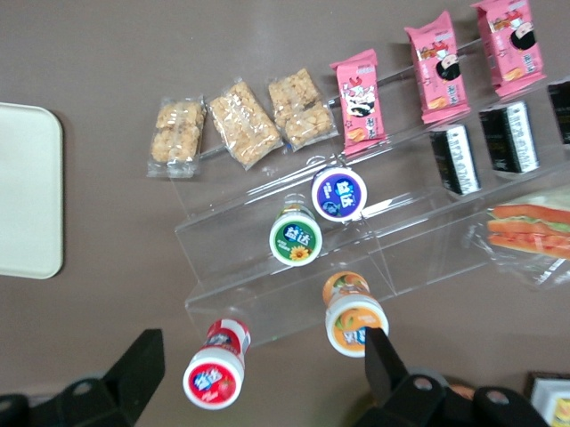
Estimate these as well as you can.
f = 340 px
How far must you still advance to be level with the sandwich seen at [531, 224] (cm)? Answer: Approximately 17.0 cm
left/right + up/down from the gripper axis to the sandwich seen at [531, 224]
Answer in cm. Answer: Right: 23.7 cm, up: 2.2 cm
